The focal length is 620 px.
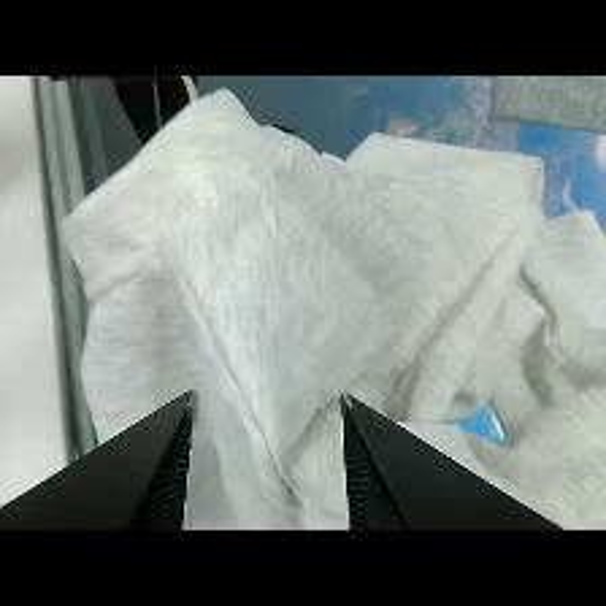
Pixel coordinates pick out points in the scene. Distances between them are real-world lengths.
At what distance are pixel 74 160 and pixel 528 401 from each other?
52.1cm

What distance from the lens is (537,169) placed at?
0.471 m

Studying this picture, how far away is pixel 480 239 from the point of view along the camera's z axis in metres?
0.426

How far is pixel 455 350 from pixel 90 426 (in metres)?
0.290

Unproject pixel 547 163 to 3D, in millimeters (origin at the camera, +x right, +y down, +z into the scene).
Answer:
(241, -146, 526)

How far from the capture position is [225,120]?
280 millimetres

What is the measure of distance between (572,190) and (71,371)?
1.455 ft

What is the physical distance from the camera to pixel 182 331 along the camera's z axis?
0.964ft

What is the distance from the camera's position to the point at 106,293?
29.5cm

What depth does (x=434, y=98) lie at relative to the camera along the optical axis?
0.599 meters

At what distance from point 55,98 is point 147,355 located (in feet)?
1.837

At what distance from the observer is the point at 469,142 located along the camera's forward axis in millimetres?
559

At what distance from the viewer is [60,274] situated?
59.6cm

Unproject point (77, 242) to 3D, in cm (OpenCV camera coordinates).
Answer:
(-8.6, -4.4, 28.8)

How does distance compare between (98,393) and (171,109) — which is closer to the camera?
(98,393)

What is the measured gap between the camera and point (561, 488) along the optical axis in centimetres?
38.9

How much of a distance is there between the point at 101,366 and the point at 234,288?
0.097 m

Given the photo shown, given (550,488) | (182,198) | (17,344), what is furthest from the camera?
(17,344)

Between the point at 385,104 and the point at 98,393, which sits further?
the point at 385,104

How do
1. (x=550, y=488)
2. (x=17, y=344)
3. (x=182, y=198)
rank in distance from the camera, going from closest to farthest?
(x=182, y=198) → (x=550, y=488) → (x=17, y=344)

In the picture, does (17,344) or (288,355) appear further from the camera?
(17,344)

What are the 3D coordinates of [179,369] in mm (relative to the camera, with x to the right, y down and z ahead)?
(-42, 17, 311)
